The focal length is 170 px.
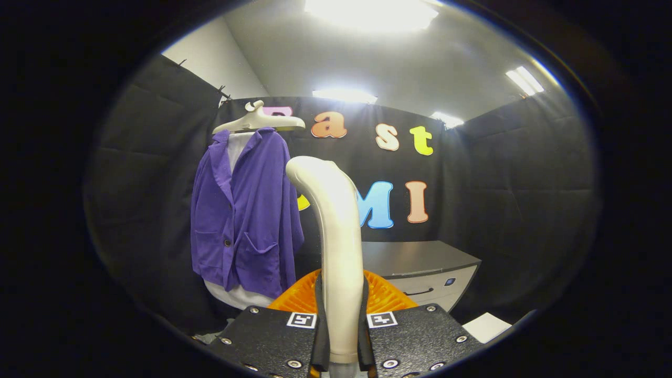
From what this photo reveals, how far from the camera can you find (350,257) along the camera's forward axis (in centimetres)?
11.0

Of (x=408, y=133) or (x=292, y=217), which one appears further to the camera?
(x=408, y=133)

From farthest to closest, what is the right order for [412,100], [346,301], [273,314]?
[412,100]
[346,301]
[273,314]

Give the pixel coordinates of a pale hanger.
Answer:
(259, 122)

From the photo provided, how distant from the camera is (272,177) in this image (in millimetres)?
440

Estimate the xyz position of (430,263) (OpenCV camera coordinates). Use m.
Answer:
(0.290, 0.251, 0.466)

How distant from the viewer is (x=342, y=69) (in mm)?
1917

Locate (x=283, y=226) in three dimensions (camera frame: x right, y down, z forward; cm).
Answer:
(-15.8, 9.6, 44.4)

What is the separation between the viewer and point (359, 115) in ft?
3.551

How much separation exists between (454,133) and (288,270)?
144.5 centimetres

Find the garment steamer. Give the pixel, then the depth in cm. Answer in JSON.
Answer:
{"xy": [336, 235], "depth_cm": 11.7}

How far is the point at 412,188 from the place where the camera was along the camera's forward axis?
105.0cm

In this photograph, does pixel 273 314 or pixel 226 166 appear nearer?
pixel 273 314

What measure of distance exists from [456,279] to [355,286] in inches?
21.61

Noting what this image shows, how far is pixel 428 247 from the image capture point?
620 millimetres

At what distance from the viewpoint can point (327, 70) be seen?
1.950 m

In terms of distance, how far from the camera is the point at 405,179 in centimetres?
105.0

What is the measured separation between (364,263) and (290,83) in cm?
319.5

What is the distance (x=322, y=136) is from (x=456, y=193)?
1.004 meters
